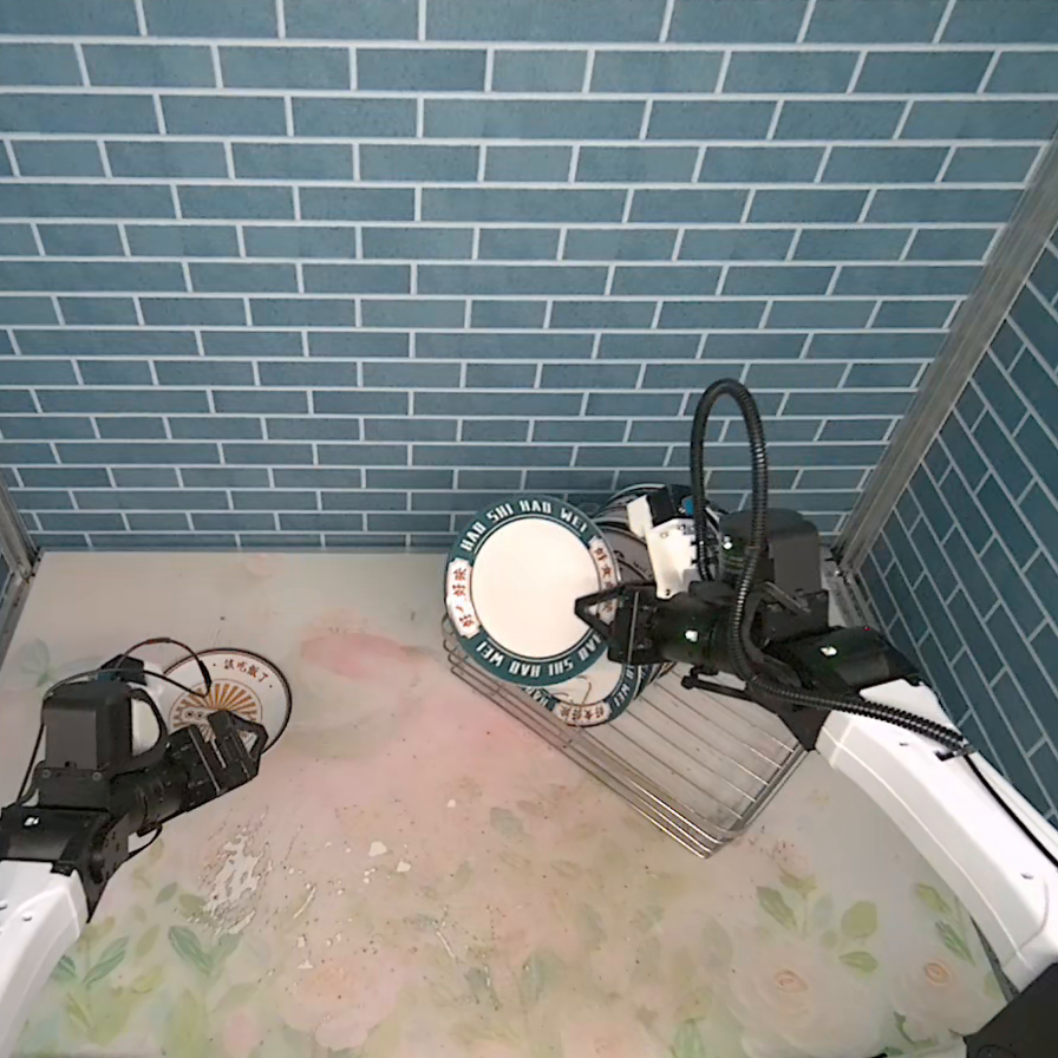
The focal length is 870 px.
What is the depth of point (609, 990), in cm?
85.5
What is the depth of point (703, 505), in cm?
68.9
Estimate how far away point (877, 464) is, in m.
1.163
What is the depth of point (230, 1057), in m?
0.814
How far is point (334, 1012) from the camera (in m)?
0.842
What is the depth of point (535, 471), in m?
1.168
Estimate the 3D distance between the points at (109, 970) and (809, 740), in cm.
68.7
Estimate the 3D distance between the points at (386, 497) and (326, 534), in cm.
11.8
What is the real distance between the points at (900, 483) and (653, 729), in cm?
50.1
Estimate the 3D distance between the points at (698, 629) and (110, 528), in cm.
87.9
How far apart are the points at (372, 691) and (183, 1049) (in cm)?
44.4
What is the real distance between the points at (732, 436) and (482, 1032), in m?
0.780
